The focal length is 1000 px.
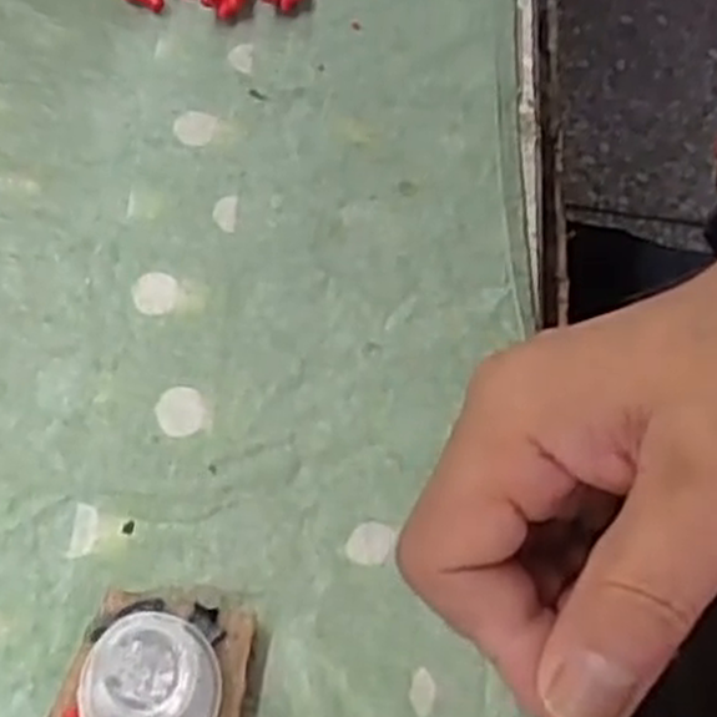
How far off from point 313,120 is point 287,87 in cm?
2.0

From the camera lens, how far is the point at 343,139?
401 mm

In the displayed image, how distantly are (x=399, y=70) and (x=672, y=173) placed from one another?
2.910 ft

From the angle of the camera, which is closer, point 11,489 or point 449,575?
point 449,575

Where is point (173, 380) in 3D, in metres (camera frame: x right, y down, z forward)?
(-0.065, 0.007, 0.349)

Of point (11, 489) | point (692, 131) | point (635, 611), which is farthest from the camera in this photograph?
point (692, 131)

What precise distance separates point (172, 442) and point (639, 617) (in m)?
0.166

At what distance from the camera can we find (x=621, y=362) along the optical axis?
0.774ft

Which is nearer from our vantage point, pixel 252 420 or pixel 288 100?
pixel 252 420

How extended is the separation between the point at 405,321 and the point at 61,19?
200 millimetres

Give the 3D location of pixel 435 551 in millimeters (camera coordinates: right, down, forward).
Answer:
(17, 43, 243)

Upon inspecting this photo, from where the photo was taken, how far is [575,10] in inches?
50.30

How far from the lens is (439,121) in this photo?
409 millimetres

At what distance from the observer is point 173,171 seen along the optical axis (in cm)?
38.5

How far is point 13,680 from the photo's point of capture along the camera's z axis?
0.996 feet

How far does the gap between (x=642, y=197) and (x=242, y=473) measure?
989 millimetres

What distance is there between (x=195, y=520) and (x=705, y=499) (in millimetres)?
168

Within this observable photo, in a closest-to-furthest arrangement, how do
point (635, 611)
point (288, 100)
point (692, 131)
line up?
1. point (635, 611)
2. point (288, 100)
3. point (692, 131)

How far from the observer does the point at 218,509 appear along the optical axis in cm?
33.3

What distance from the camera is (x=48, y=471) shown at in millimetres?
329

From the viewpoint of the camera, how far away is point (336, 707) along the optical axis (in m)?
0.312

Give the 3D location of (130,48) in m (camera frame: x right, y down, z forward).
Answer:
(-0.097, -0.132, 0.406)

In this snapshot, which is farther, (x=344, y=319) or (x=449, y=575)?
(x=344, y=319)
